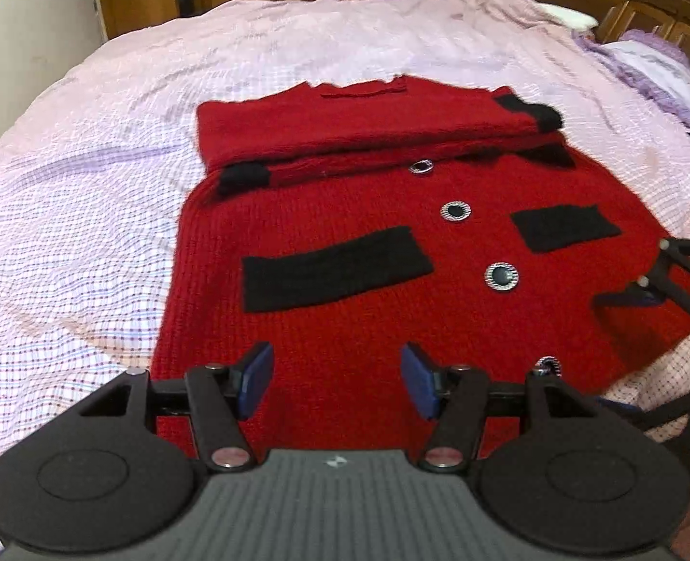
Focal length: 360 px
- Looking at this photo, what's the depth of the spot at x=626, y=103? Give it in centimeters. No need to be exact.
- Maybe 51 centimeters.
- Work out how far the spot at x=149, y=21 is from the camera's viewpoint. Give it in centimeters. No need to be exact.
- Roughly 221 centimeters.
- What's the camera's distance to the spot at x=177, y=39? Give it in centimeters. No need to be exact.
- 77 centimeters from the camera.
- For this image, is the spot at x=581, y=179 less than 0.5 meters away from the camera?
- Yes.
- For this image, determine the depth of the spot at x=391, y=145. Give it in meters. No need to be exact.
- That's 0.32 meters.
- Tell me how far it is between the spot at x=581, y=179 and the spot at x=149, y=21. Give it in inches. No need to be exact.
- Just about 137 inches.
